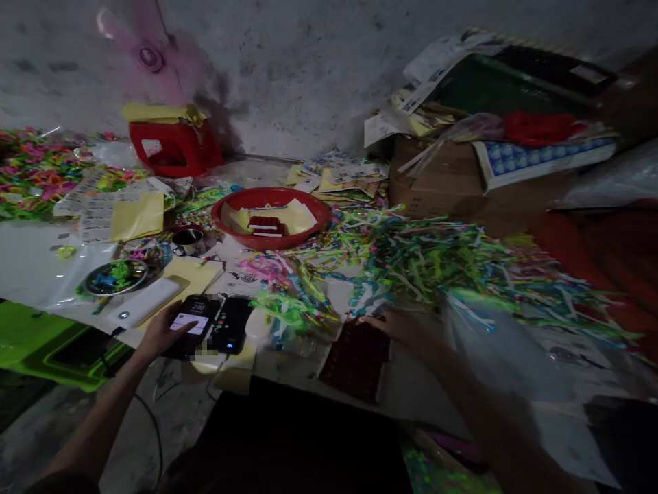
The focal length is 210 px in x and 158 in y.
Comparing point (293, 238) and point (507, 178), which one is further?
point (507, 178)

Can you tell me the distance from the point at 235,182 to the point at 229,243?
1.600ft

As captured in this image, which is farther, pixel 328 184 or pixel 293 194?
pixel 328 184

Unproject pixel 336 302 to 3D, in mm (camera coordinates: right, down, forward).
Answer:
(14, 179, 537)

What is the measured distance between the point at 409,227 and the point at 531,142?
0.322 metres

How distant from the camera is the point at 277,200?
73.3 cm

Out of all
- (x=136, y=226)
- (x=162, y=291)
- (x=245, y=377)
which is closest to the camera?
(x=245, y=377)

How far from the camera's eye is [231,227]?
1.912ft

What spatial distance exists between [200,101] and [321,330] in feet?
4.655

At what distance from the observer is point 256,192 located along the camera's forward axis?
65.2 cm

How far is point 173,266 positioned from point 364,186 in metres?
0.708

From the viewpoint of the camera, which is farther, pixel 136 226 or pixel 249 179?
pixel 249 179

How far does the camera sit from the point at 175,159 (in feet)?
3.199

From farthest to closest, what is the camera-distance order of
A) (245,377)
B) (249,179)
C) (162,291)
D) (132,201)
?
(249,179) > (132,201) > (162,291) > (245,377)

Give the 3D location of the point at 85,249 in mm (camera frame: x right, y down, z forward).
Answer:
(-721, 8, 480)

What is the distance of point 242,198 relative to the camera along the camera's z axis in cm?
66.9

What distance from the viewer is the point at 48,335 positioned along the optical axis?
16.47 inches

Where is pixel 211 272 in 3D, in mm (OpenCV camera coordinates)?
(-311, 92, 511)

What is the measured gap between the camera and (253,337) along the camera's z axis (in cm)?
41.2

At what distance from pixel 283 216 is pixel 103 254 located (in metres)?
0.571

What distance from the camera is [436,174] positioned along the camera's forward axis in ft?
2.198

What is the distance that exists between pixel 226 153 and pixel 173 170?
47.0 centimetres

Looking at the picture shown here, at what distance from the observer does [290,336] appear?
1.419ft
